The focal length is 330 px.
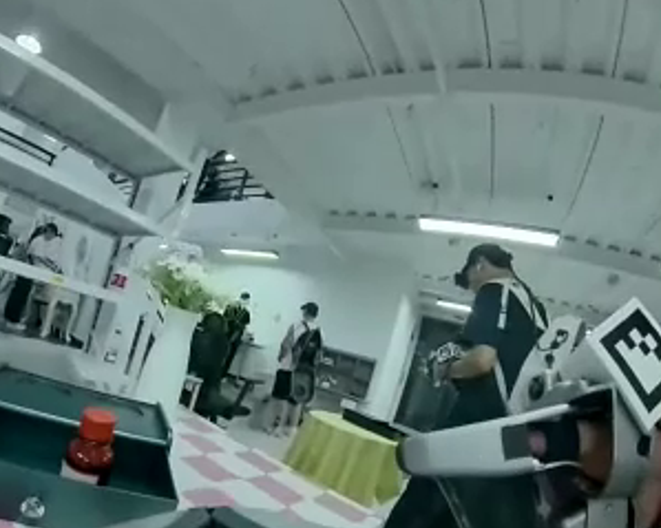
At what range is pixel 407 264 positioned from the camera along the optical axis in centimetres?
524.0

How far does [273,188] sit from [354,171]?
84.5cm

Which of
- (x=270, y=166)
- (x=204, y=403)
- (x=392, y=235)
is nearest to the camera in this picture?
(x=204, y=403)

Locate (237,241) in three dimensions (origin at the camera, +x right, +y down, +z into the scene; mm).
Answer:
(-1388, -372, 5089)

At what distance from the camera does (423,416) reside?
192.94 inches

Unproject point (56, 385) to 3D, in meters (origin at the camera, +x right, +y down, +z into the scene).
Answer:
(-0.356, 0.151, 0.319)

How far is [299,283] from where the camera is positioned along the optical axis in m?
5.30

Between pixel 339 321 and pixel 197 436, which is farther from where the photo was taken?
pixel 339 321

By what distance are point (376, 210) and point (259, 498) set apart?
396.4 cm

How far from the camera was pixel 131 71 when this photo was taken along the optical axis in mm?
2204

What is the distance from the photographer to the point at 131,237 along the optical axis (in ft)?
6.03

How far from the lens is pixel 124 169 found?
192.4cm

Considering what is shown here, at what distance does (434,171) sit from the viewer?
3225mm

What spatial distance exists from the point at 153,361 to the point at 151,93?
2604 mm

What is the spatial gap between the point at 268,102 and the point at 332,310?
126.54 inches

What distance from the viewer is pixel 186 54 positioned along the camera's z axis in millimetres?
2304

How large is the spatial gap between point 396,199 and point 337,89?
1656 mm

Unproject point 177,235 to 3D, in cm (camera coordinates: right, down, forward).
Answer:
(-81.9, -18.8, 173.9)

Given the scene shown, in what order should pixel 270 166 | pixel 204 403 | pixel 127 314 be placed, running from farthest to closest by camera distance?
pixel 270 166, pixel 204 403, pixel 127 314

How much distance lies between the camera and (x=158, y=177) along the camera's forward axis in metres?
2.04

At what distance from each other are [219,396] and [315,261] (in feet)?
11.02

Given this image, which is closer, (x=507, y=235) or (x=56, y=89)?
(x=56, y=89)

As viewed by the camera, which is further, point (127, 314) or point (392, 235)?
point (392, 235)
